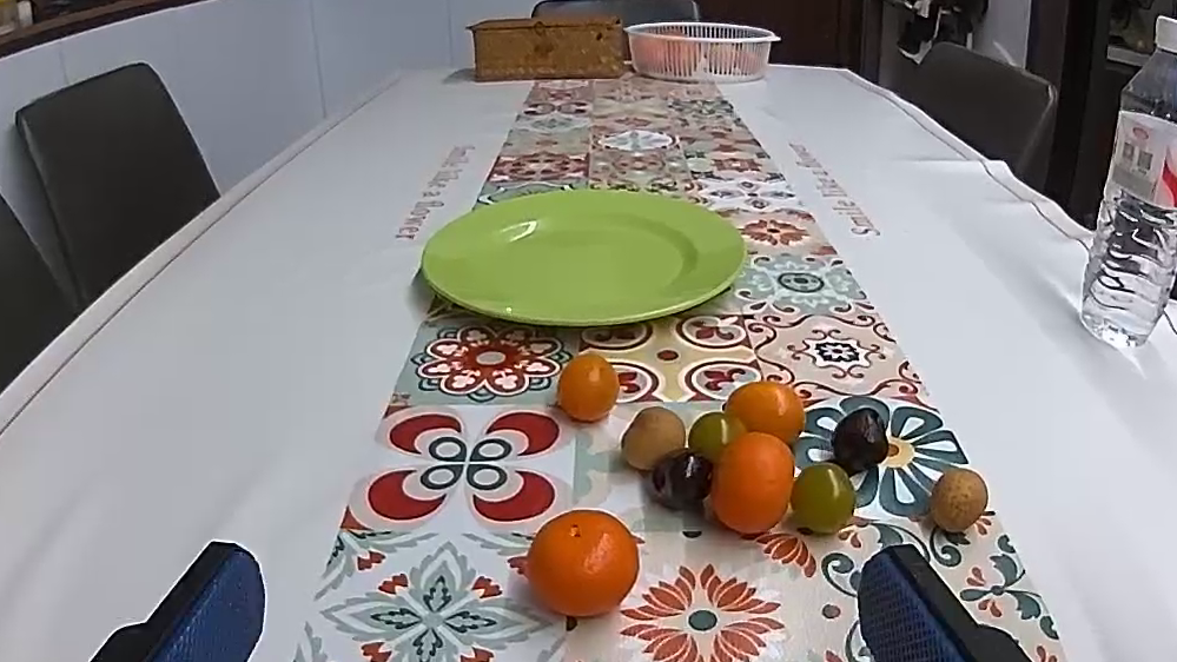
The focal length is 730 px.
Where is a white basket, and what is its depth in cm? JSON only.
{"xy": [670, 51], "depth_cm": 109.9}
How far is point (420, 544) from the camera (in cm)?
28.7
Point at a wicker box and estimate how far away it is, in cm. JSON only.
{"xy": [526, 45], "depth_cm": 114.5}
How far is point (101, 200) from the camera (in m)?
0.968
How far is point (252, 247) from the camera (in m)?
0.583
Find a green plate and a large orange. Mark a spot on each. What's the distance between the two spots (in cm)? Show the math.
Green plate: at (546, 258), depth ≈ 51.0 cm
Large orange: at (584, 561), depth ≈ 23.9 cm
Difference across the image ≈ 13.5 cm
Depth difference = 51.0 − 23.9 = 27.1 cm
Distance = √(difference across the image² + depth difference²) = √(13.5² + 27.1²) = 30.3 cm
